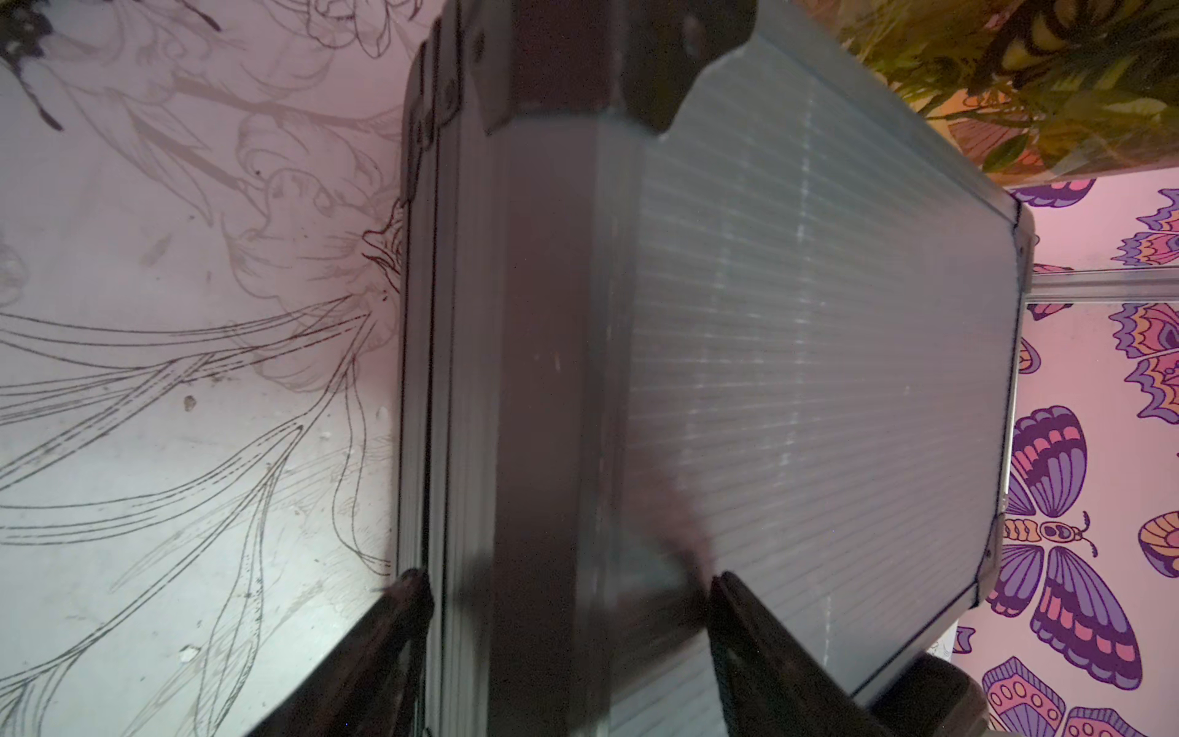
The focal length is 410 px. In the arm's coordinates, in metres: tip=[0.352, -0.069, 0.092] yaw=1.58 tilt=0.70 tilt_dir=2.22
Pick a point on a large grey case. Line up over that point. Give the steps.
Large grey case: pixel (718, 269)
Where the gripper would land: (571, 594)
Gap right in the image ≈ 0.025 m
Gap up in the image ≈ 0.069 m
Image right, in the arm's axes = (cos(yaw), sin(yaw)) = (cos(1.58), sin(1.58)) = (-0.009, 1.000)
Image up, in the arm's axes = (-sin(yaw), cos(yaw)) = (-1.000, -0.009)
Move = gap right × image right + gap up × image up = 0.025 × (-0.009, 1.000) + 0.069 × (-1.000, -0.009) = (-0.069, 0.024) m
Target = tip + move = (0.352, -0.069) + (-0.069, 0.024) = (0.283, -0.045) m
Distance to move = √((-0.069)² + 0.024²) = 0.073 m
Already lined up (within 0.02 m)? 0.073 ≥ 0.02, so no
